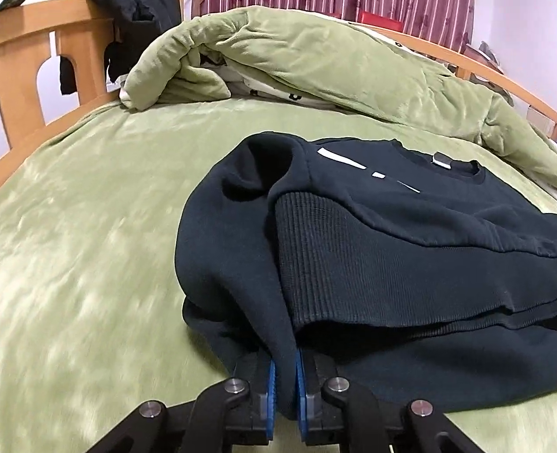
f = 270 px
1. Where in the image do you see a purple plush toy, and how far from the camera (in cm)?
I can't tell, because I don't see any purple plush toy.
2. Looking at this photo, what's the depth of point column 66, row 322, in cm?
Roughly 14 centimetres.
3. Range to the crumpled green quilt at column 310, row 54, in cm?
Roughly 53 centimetres.
4. Locate any green bed blanket and estimate the distance from the camera (cm).
column 66, row 244, 21 centimetres
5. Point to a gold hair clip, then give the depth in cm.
I can't answer that: there isn't a gold hair clip in the photo.
